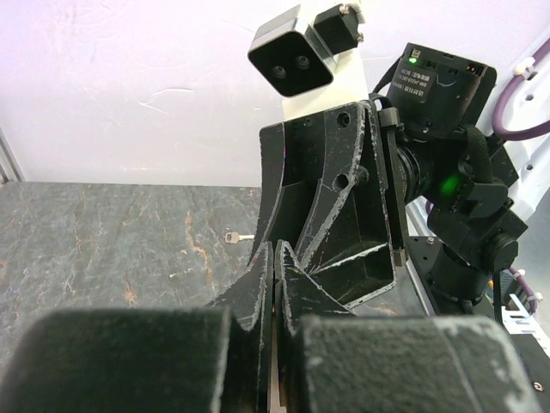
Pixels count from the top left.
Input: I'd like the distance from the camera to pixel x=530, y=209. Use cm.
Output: 34.0cm
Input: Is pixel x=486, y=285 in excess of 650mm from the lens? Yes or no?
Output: No
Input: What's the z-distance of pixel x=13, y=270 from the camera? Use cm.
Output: 44.9cm
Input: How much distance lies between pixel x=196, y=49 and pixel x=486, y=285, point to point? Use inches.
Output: 21.5in
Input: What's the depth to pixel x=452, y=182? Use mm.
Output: 268mm
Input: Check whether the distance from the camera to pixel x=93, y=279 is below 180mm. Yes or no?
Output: No
